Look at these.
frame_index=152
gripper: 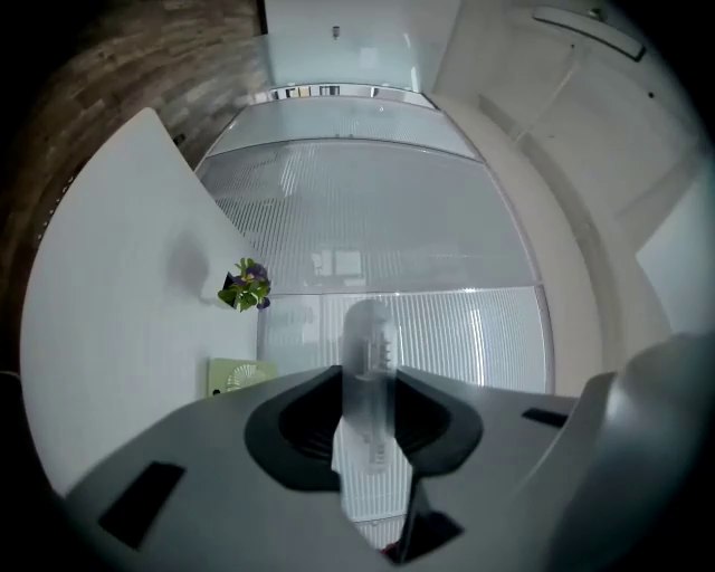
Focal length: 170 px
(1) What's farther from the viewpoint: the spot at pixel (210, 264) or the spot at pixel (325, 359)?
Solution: The spot at pixel (325, 359)
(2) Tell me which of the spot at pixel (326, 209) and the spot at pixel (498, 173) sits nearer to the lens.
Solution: The spot at pixel (326, 209)
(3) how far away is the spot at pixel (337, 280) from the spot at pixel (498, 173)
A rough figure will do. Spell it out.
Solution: One hundred forty-five centimetres
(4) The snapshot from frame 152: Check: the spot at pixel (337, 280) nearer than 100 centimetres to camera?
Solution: Yes
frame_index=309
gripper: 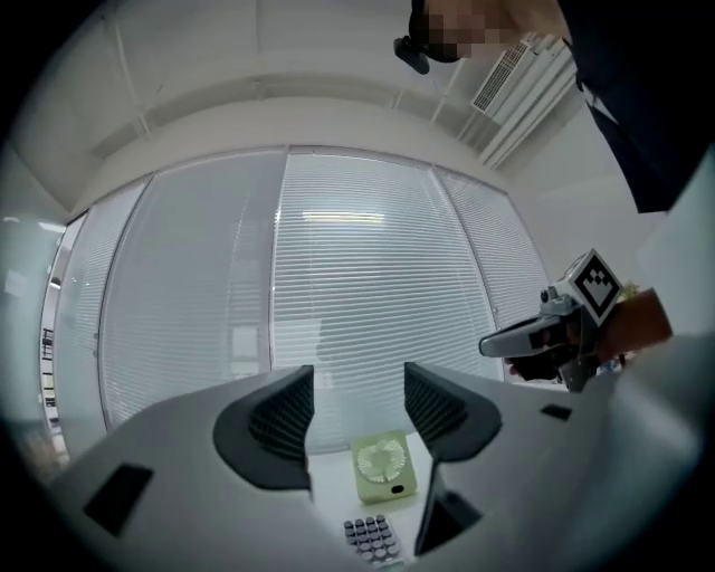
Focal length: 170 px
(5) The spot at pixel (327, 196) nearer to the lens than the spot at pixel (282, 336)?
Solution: No
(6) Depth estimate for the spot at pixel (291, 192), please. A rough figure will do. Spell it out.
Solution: Seventy-one centimetres
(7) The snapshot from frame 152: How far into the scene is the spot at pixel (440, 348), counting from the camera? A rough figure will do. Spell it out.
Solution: Fifty-nine centimetres
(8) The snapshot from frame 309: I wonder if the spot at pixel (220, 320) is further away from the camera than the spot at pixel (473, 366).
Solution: No
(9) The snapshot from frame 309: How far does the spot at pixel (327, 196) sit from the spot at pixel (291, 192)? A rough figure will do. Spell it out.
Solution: Eighteen centimetres
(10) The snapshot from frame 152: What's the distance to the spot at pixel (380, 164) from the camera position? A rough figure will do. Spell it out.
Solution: Eighty-two centimetres
